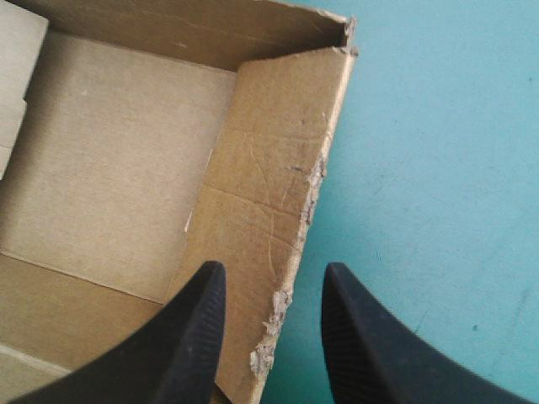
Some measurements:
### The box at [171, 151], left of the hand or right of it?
left

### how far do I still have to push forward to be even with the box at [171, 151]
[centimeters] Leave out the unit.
16.4

